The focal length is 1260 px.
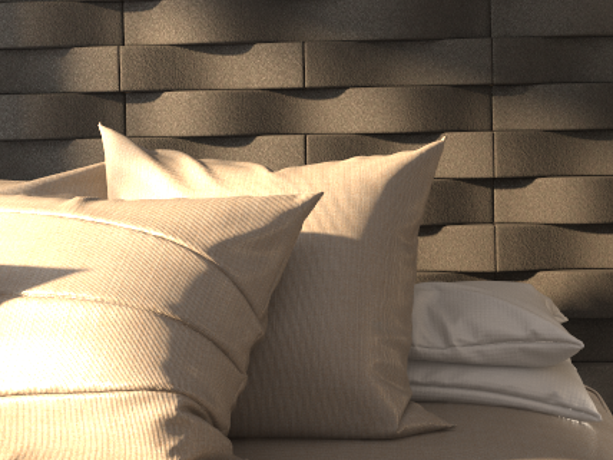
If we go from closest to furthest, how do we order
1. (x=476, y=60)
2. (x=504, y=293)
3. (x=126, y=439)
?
(x=126, y=439) < (x=504, y=293) < (x=476, y=60)

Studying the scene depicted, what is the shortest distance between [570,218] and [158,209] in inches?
43.0

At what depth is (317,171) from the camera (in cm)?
216

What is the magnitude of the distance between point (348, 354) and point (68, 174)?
0.64 meters

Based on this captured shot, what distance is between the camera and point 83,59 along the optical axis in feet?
8.95

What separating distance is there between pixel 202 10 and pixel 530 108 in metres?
0.73

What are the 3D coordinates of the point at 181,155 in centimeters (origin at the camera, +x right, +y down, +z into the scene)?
(-22, -13, 223)

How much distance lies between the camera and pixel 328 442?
1.99 metres

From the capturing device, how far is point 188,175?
2163mm

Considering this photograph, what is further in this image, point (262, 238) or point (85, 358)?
point (262, 238)

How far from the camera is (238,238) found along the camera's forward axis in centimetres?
187

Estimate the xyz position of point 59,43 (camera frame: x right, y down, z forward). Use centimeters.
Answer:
(-53, -40, 272)

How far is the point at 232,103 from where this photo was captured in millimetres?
2695

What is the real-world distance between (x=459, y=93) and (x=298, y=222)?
85 centimetres

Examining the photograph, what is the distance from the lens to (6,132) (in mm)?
2744

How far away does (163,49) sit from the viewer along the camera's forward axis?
107 inches

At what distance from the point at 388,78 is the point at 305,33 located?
205mm

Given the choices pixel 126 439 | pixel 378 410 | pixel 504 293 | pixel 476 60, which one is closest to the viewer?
pixel 126 439

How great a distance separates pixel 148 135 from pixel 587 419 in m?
1.13

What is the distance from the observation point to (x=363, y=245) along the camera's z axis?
81.5 inches

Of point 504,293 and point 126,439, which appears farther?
point 504,293

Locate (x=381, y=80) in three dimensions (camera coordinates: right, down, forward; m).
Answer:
(0.16, -0.32, 2.70)

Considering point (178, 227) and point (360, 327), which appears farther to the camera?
point (360, 327)
